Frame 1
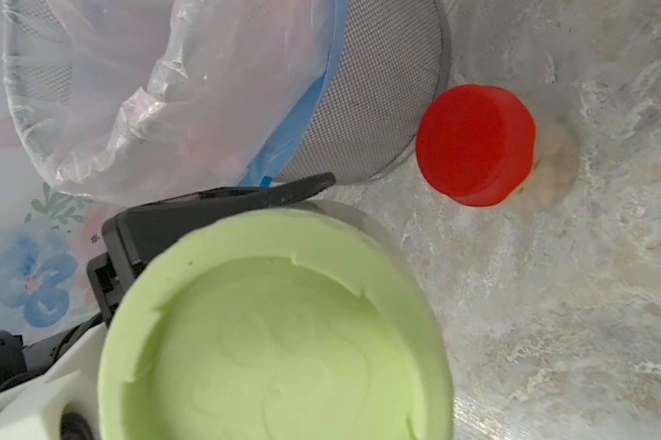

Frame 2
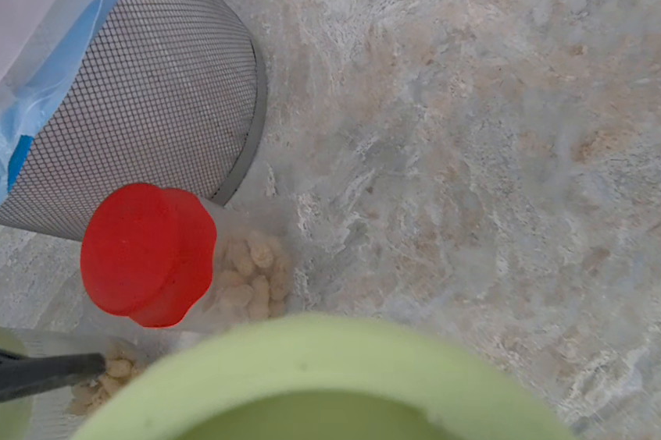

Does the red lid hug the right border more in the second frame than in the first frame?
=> No
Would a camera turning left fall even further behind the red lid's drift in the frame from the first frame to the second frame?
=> No
